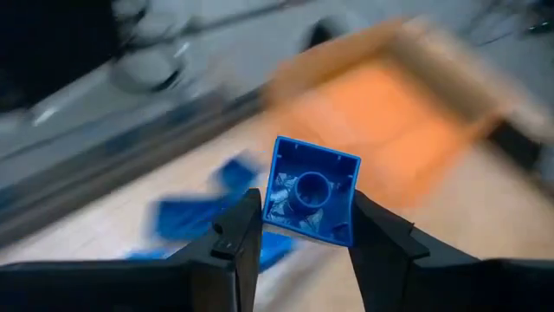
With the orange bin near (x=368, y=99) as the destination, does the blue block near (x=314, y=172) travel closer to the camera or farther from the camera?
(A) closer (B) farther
B
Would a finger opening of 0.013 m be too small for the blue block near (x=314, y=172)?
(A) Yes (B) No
A
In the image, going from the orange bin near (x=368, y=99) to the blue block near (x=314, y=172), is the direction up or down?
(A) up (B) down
B
